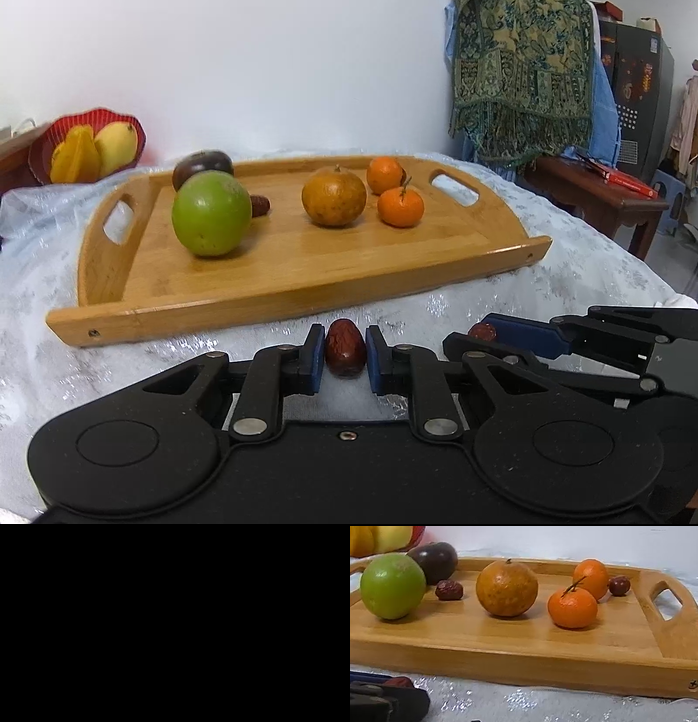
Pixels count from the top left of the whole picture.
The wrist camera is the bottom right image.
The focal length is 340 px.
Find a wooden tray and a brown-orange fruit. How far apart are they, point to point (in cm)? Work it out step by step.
Wooden tray: pixel (498, 656), depth ≈ 20.7 cm
Brown-orange fruit: pixel (506, 588), depth ≈ 27.4 cm
Offset across the image ≈ 5.4 cm
Depth offset = 27.4 − 20.7 = 6.7 cm
Total distance = √(offset across the image² + depth offset²) = √(5.4² + 6.7²) = 8.6 cm
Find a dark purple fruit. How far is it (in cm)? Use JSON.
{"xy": [435, 560], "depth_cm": 37.2}
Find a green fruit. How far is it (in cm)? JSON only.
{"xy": [392, 585], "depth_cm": 26.7}
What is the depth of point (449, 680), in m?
0.221
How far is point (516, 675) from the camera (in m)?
0.212
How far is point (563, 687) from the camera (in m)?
0.210
